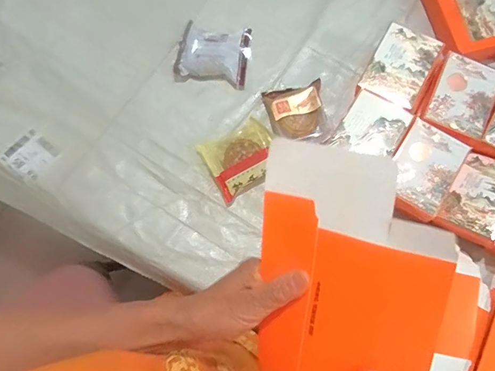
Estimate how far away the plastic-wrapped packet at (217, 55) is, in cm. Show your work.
Endpoints: (178, 47), (250, 59)
Actual span ≈ 13.4 cm
Span in pixels = √((250 - 178)² + (59 - 47)²) = 73 px
Focal length ≈ 410 px
Distance = focal length × actual span / span in pixels = 410 × 13.4 / 73 = 75.3 cm
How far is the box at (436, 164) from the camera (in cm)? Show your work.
Endpoints: (443, 132), (401, 210)
Actual span ≈ 14.1 cm
Span in pixels = √((443 - 401)² + (210 - 132)²) = 89 px
Distance = focal length × actual span / span in pixels = 410 × 14.1 / 89 = 65.0 cm
